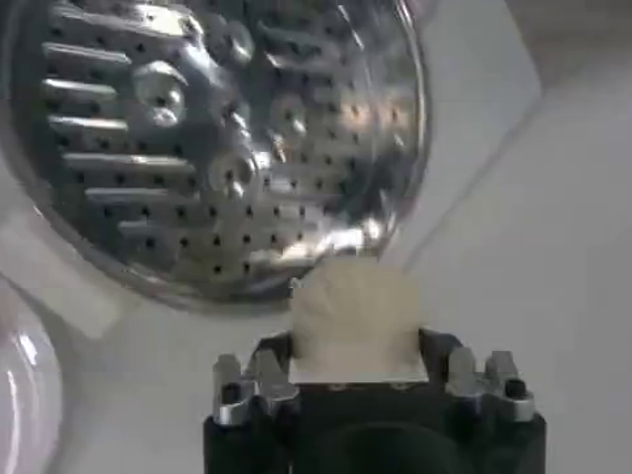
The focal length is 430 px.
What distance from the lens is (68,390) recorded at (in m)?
0.42

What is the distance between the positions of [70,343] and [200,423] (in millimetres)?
163

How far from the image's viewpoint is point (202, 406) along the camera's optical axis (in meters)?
0.48

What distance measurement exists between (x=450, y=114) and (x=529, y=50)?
0.24 metres

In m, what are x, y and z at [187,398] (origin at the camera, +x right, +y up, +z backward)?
(-0.140, -0.178, -0.473)

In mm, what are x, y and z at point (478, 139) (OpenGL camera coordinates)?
(268, 160, -691)

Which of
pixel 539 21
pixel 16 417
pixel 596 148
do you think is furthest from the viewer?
pixel 539 21

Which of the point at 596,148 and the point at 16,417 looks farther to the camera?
the point at 596,148

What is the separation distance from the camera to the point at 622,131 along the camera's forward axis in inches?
21.28

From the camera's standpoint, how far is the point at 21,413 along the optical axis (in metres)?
0.39

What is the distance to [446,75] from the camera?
2.139 feet

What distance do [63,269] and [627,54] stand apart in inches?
32.97

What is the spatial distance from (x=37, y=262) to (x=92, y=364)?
4.39 inches

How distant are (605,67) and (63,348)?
84.4 cm

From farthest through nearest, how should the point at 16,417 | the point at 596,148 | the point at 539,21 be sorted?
1. the point at 539,21
2. the point at 596,148
3. the point at 16,417

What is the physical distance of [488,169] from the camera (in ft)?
2.25

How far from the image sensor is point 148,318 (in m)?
0.45

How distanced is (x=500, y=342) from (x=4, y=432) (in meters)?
0.49

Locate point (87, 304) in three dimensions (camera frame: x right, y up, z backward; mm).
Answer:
(-223, -66, -426)

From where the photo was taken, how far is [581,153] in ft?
1.85

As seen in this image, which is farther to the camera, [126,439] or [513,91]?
[513,91]

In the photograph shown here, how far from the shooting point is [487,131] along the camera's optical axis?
700 millimetres

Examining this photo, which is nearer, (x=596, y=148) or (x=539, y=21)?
(x=596, y=148)
